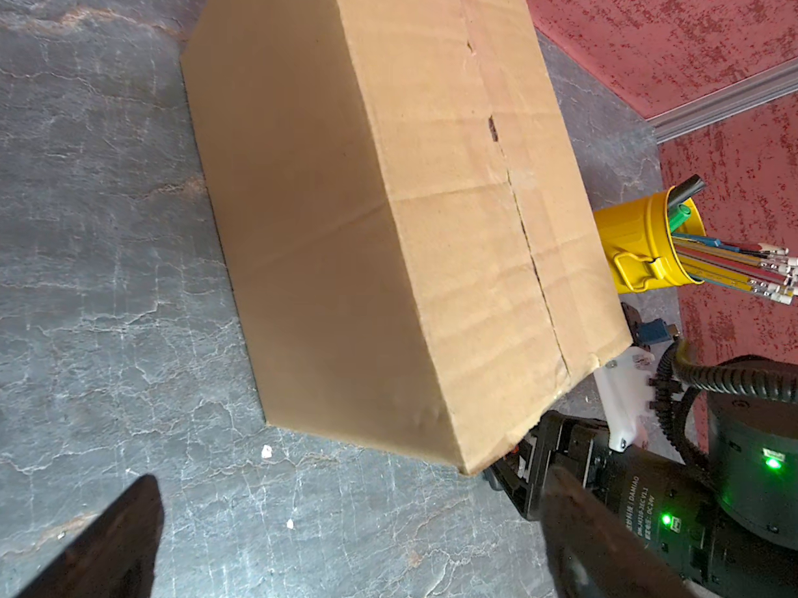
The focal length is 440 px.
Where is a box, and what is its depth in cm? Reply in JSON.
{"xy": [428, 303], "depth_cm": 14.7}
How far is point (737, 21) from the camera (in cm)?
58.6
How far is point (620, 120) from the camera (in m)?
0.682
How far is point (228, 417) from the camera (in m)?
0.263
